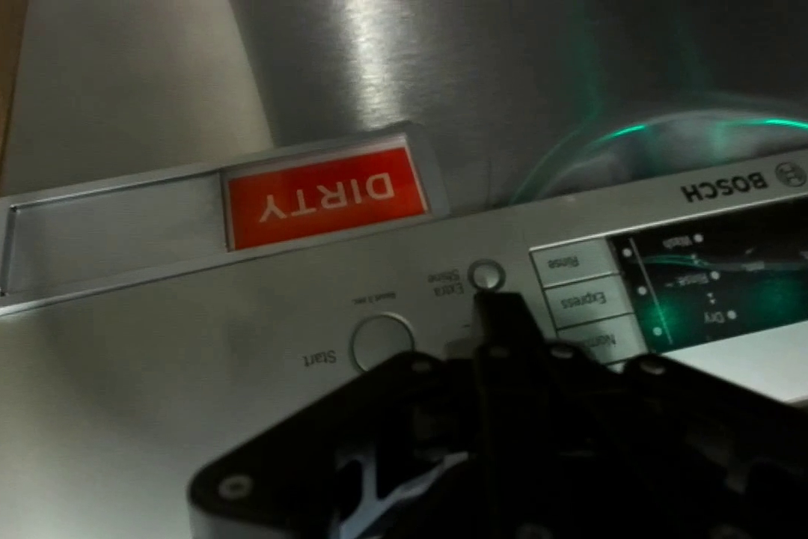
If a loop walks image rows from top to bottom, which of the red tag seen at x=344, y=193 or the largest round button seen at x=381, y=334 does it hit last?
the largest round button
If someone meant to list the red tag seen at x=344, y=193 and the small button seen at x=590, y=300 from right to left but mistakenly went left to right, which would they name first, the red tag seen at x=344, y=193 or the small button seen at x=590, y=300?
the red tag
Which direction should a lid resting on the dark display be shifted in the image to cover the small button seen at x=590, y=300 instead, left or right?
left
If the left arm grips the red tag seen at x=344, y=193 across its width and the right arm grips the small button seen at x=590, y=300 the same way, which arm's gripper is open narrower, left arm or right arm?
right arm
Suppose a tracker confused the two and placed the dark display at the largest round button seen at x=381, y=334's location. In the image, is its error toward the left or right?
left
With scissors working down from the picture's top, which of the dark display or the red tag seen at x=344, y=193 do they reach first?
the red tag
